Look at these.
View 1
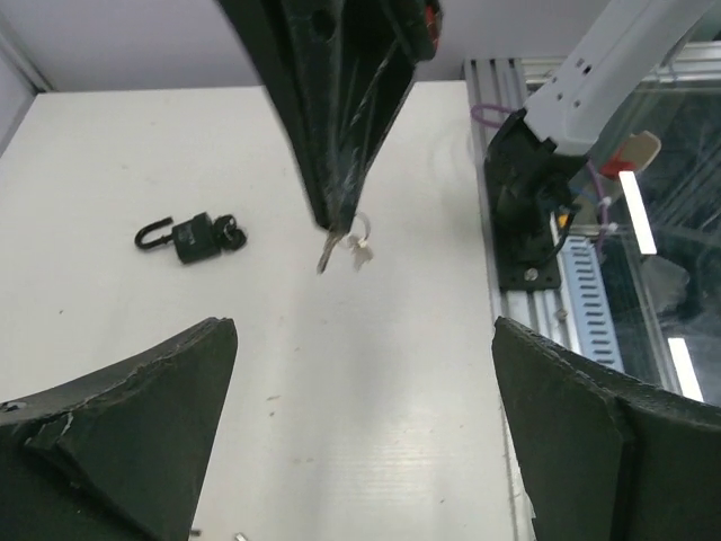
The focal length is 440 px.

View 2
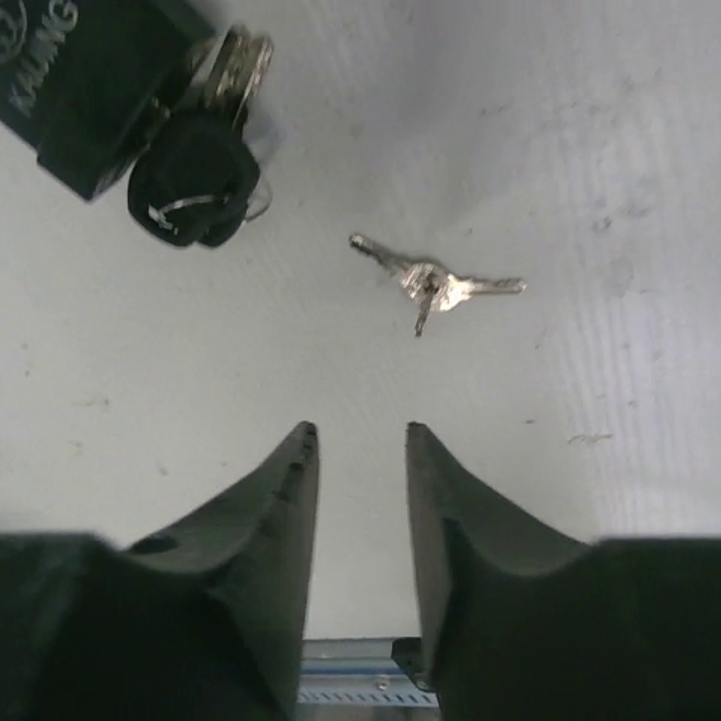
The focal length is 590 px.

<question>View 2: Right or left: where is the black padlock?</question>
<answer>left</answer>
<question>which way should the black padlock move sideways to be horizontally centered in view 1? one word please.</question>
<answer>right</answer>
